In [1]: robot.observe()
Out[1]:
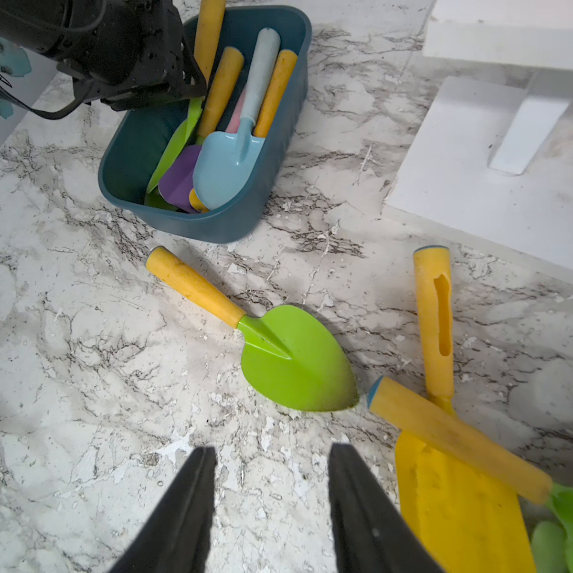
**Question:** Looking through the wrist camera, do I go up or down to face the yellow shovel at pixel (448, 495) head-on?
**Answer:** Down.

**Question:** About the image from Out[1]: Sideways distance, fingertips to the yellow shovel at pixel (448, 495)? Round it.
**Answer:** 5 inches to the right.

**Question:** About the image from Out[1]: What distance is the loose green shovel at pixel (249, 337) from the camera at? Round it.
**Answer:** About 11 inches.

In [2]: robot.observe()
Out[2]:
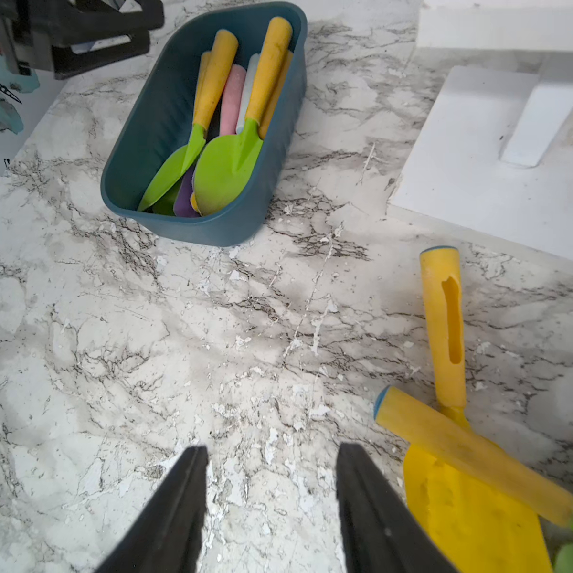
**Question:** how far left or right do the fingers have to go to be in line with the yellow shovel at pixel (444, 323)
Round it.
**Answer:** 5 inches to the right.

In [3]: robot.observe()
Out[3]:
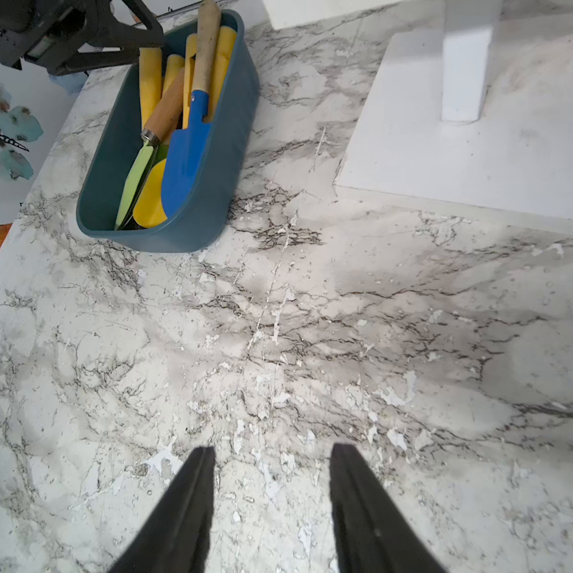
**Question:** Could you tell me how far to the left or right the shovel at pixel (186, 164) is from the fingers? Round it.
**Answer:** 3 inches to the left.

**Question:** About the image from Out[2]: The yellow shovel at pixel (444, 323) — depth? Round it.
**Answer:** About 8 inches.

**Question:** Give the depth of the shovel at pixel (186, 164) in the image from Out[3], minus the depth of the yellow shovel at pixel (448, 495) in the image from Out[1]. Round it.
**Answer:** 4 inches.

